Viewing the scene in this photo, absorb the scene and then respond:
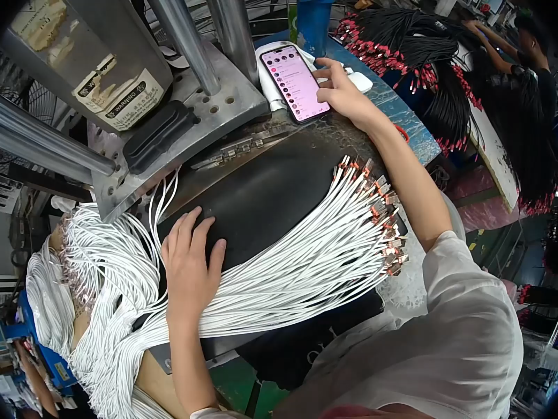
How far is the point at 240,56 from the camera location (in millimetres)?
277

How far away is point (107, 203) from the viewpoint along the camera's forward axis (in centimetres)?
23.1

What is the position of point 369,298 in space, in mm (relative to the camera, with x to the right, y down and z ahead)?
(240, 232, 494)

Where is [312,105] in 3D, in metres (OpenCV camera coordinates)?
(0.061, -0.188, 0.354)

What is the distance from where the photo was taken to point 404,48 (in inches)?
16.39

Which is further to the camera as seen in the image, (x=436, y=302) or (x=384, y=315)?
(x=384, y=315)

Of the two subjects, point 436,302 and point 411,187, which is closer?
point 436,302

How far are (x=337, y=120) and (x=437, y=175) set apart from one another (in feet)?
3.37

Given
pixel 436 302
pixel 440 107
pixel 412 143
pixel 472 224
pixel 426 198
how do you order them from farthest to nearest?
pixel 472 224, pixel 440 107, pixel 412 143, pixel 426 198, pixel 436 302

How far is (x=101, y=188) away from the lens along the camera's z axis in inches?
9.22

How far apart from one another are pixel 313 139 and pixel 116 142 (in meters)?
0.33

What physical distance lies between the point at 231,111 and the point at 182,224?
0.592 ft

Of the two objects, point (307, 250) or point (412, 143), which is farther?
point (412, 143)

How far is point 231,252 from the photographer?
33.1cm

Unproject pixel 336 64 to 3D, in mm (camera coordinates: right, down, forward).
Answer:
(101, -254, 303)

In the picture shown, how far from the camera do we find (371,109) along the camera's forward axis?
28.7 centimetres

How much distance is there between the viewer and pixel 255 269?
30.9 cm

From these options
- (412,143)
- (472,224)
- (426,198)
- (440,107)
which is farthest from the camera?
(472,224)

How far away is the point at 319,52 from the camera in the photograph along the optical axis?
34.0cm

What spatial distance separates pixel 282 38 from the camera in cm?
42.2

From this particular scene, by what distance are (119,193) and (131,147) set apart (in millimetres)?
66

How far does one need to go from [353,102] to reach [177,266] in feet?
1.17

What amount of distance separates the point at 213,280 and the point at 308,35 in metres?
0.45
